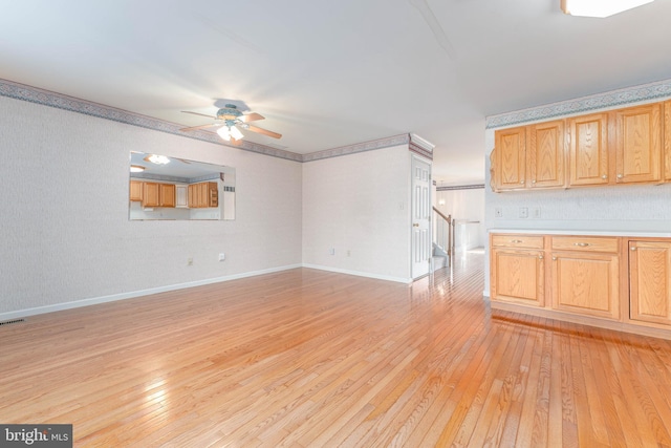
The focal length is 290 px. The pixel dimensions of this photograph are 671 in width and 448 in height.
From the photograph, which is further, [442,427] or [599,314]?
[599,314]

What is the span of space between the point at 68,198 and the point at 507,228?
545cm

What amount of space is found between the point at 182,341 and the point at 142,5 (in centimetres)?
263

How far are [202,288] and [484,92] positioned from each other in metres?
4.71

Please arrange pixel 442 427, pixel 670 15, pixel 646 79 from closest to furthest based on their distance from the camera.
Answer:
pixel 442 427
pixel 670 15
pixel 646 79

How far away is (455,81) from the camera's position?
118 inches

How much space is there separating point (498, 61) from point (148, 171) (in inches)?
177

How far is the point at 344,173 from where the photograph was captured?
5762mm

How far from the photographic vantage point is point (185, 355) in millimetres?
2324

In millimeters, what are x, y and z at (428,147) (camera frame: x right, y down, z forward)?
(1775, -1464, 5477)

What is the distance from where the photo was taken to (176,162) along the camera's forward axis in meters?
4.41

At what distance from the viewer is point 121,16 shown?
208cm

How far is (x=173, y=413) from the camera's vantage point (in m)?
1.62

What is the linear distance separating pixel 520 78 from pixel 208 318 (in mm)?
4174

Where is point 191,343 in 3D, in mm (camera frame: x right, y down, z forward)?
(-1278, 1059, 2537)

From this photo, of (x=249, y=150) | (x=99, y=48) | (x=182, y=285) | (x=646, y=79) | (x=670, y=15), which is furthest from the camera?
(x=249, y=150)

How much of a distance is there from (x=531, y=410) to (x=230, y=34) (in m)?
3.30

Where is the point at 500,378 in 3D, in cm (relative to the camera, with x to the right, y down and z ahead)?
(114, 106, 197)

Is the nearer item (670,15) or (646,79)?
(670,15)

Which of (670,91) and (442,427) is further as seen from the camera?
(670,91)

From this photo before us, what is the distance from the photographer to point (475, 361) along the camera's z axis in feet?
7.26

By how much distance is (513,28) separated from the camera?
2.18 metres

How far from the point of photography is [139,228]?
405 cm
